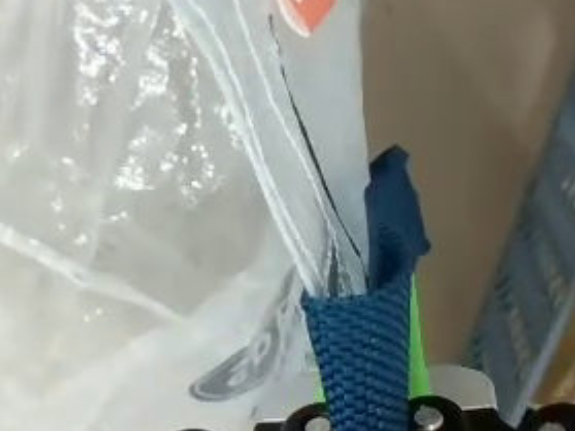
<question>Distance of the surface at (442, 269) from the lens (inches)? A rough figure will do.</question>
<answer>16in or so.</answer>
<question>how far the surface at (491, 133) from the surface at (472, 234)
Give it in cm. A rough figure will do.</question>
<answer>It's about 6cm.</answer>
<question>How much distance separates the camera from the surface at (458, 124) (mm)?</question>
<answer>Depth: 373mm.</answer>
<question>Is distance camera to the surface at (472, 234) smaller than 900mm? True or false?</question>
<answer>true</answer>
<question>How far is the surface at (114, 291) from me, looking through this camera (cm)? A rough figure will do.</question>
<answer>I'd say 34cm.</answer>
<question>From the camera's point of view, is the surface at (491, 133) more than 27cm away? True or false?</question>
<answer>true</answer>
